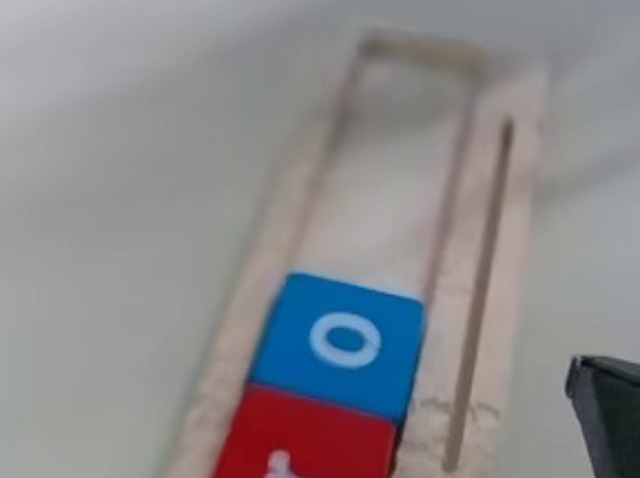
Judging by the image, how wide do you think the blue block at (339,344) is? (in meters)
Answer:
0.033
